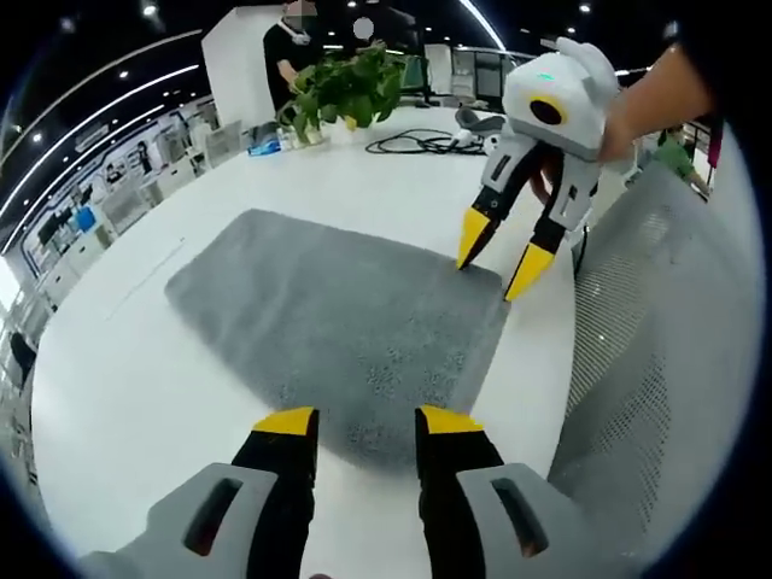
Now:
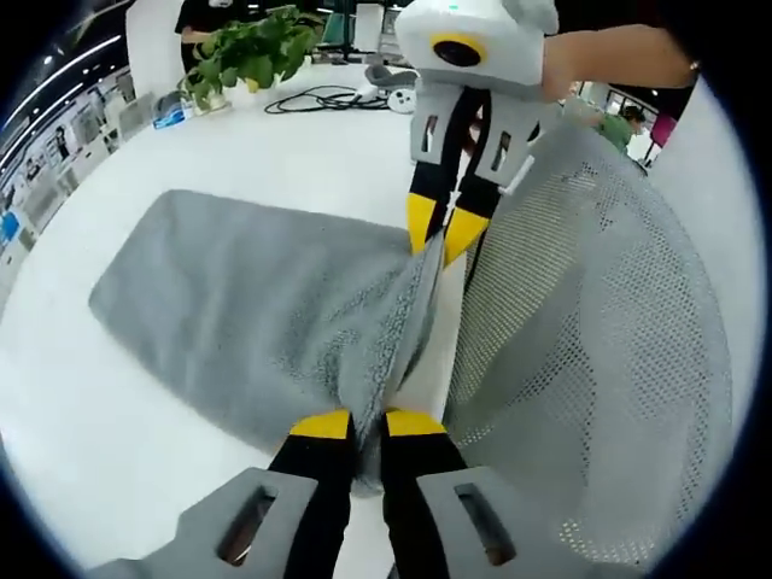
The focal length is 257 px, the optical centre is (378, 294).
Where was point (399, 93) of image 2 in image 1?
[494, 139]
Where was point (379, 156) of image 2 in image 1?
hidden
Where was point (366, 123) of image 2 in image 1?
[462, 168]
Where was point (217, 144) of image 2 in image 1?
[324, 176]
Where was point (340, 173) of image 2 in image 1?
[456, 215]
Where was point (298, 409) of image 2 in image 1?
hidden
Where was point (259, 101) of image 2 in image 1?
[357, 140]
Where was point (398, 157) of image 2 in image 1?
hidden
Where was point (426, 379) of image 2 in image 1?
[545, 409]
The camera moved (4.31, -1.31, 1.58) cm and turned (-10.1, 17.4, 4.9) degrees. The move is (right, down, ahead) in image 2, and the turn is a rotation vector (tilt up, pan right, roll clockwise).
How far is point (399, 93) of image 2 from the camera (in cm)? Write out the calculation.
Match in image 1: (494, 139)
Lens distortion: too large to triangulate
Estimated depth ≈ 43.7 cm
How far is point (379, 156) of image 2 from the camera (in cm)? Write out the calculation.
Match in image 1: hidden, so can't triangulate
Estimated depth ≈ 33.2 cm
